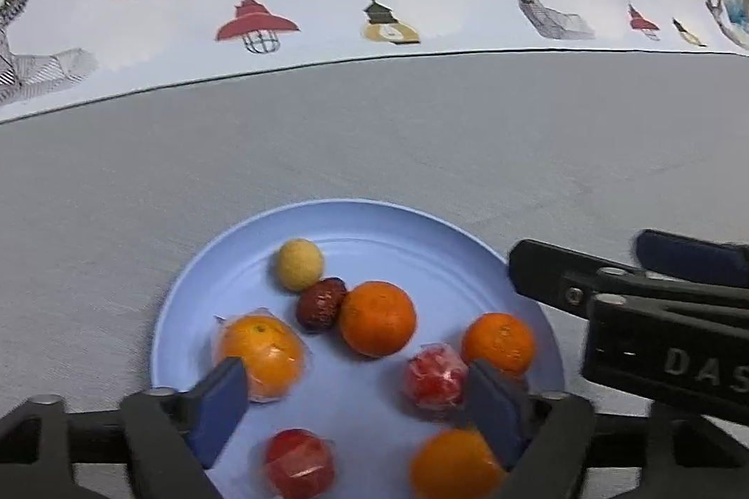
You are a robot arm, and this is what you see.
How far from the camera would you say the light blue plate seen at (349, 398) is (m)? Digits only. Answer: 0.244
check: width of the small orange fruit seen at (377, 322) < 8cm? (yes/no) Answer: yes
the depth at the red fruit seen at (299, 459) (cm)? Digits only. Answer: 19.6
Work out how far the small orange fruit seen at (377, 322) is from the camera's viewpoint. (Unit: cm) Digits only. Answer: 24.7
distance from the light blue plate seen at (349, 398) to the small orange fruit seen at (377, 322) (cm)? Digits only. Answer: 3.9
